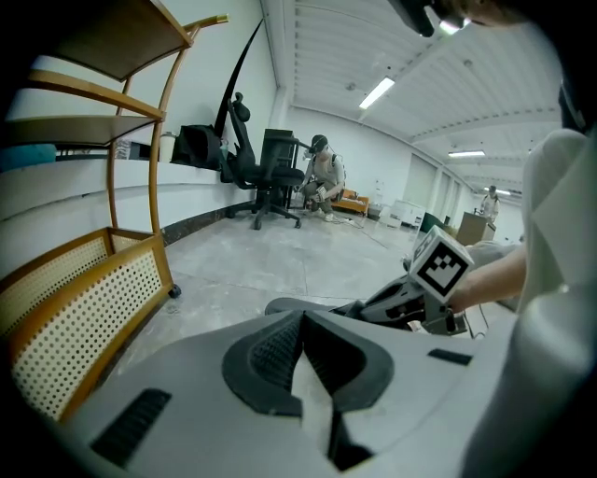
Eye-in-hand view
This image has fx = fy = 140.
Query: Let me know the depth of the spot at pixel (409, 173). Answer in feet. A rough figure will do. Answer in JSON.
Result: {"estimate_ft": 12}
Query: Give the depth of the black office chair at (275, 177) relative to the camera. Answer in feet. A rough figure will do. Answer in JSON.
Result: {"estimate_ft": 3}
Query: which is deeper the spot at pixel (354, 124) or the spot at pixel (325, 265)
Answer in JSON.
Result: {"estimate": "spot at pixel (354, 124)"}
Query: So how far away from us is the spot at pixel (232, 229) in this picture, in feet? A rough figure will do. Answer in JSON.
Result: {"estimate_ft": 3}
